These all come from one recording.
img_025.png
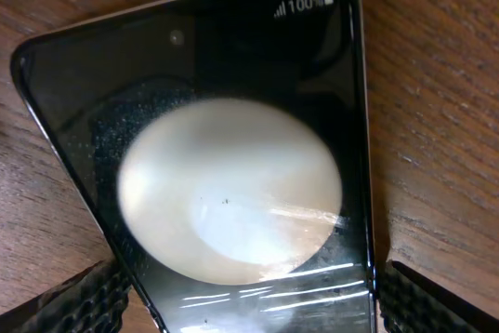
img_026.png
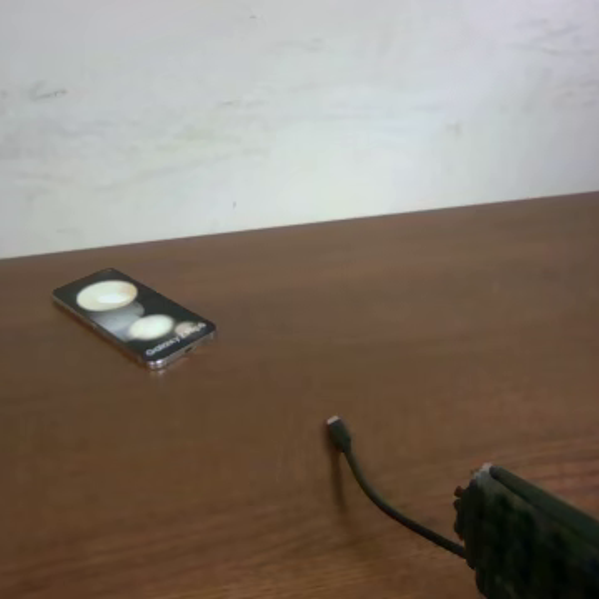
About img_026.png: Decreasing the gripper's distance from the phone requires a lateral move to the left.
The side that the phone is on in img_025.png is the left.
